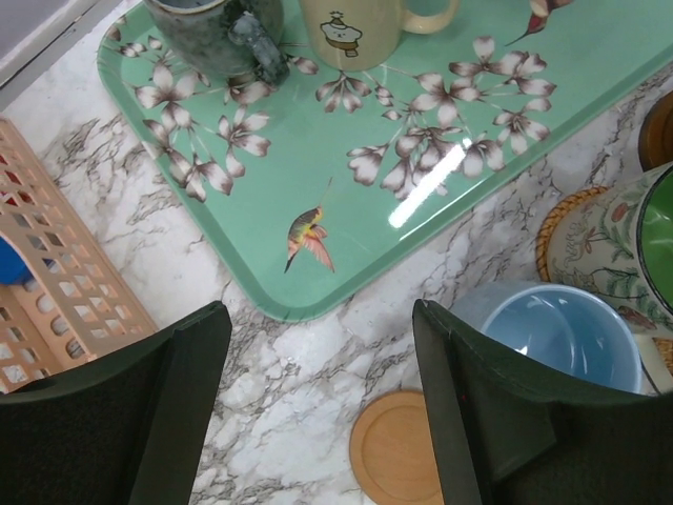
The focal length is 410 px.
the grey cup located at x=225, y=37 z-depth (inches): 11.1
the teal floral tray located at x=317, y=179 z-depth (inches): 13.2
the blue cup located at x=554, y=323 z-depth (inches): 11.8
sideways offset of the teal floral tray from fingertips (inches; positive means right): -0.4
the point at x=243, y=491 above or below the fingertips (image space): below
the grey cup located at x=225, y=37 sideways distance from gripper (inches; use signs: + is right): -2.8
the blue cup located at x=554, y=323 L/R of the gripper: right
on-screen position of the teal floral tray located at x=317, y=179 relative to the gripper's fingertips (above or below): above
